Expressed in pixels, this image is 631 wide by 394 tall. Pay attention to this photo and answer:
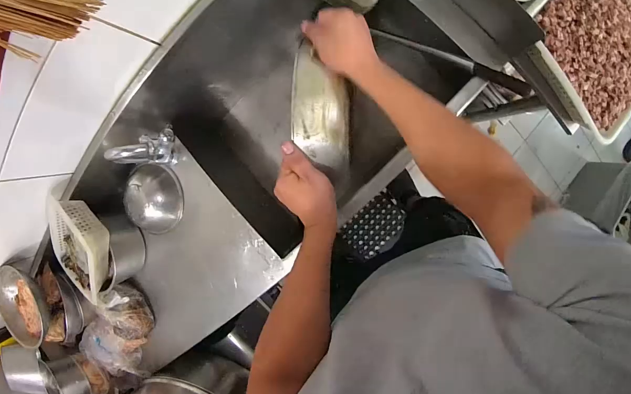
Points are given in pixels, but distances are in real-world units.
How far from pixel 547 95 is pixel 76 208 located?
35.02 inches

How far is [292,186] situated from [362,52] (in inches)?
7.88

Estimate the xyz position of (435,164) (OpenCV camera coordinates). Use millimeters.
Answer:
(138, -36, 355)

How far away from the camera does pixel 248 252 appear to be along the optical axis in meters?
0.611

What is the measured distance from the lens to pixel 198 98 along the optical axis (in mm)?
646

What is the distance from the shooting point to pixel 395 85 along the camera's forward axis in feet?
1.233

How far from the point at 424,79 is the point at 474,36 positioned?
0.728ft

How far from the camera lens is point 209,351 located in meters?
0.773

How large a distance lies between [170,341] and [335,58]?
28.31 inches

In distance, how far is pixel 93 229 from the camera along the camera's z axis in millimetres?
469

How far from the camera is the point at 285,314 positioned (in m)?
0.396

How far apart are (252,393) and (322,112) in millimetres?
375

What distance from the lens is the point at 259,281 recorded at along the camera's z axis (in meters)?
0.618

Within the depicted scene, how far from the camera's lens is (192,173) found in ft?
2.015

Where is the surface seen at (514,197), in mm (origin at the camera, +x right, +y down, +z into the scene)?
(201, 6, 286)

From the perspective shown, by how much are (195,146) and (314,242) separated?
1.376 feet

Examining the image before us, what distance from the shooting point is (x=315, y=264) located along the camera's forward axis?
42.3cm

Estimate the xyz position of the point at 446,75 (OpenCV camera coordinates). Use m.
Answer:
(0.308, -0.274, 0.673)
